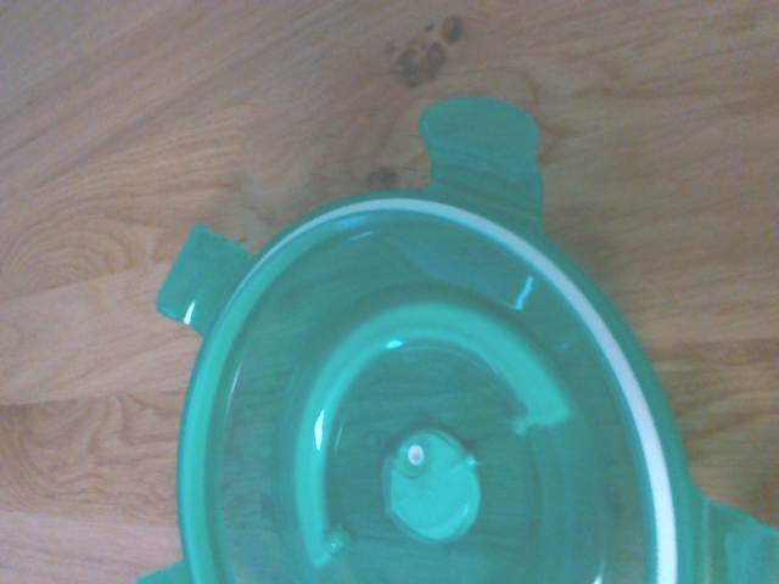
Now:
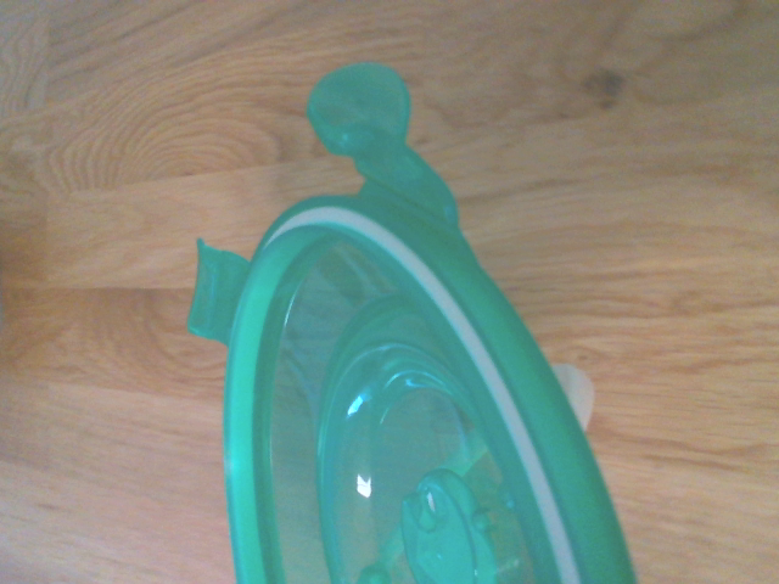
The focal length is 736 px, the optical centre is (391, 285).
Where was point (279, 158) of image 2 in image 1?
[127, 265]
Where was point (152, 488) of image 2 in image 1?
out of view
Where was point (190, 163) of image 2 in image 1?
[55, 276]
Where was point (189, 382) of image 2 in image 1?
[57, 497]
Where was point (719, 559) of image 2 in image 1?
out of view
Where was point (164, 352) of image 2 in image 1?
[35, 467]
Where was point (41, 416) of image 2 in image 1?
out of view
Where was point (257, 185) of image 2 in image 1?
[110, 294]
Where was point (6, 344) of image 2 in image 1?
out of view
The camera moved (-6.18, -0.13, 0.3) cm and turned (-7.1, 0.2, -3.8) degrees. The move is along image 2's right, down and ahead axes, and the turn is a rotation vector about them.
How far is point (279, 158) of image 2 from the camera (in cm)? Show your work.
Same point in image 1: (127, 265)
Lens distortion: small
Without the rotation = (127, 265) rotated by (7.1, -0.2, 3.8) degrees = (126, 155)
Parallax in x = 126 - 279 = -153 px
Pixels from centre = 126 - 391 = -265 px
Depth = (focal length × move right - pixels from centre × move ahead) / parallax = (736 × (-6.18) - (-265) × 0.3) / (-153) = (-4548.48 - (-79.5)) / (-153) = -4468.98 / (-153) = 29.2 cm
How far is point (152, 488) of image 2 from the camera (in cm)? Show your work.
Same point in image 1: out of view, so can't triangulate
Estimated depth ≈ 34.8 cm
